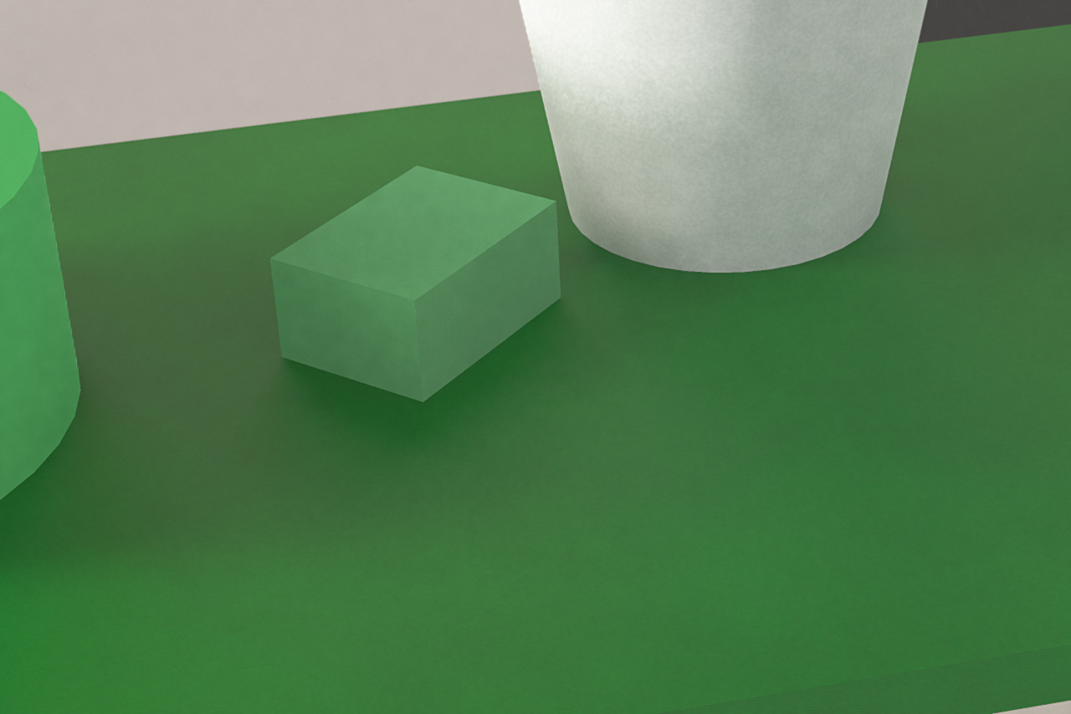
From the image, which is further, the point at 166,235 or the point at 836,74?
the point at 166,235

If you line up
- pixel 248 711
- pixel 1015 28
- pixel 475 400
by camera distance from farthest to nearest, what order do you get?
1. pixel 1015 28
2. pixel 475 400
3. pixel 248 711

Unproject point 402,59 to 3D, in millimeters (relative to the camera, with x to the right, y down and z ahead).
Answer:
(-182, -407, 3067)

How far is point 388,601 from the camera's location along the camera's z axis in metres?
0.35

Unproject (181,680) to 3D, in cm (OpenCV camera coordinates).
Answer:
(-5.2, 4.8, 33.1)

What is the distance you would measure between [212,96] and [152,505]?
2.67 m

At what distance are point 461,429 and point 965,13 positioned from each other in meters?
0.52

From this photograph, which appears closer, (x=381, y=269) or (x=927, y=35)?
(x=381, y=269)

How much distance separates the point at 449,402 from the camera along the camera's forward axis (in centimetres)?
39.6

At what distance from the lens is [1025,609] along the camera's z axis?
337 millimetres

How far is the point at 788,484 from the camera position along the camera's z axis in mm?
369

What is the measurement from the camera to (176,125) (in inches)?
114.54

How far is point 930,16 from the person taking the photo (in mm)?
875

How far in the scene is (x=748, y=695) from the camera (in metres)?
0.32

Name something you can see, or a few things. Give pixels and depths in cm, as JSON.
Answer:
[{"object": "block", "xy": [417, 281], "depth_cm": 39.3}]

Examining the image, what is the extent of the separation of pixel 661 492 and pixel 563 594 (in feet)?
0.10

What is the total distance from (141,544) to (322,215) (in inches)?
4.70

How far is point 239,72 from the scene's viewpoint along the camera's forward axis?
3056mm
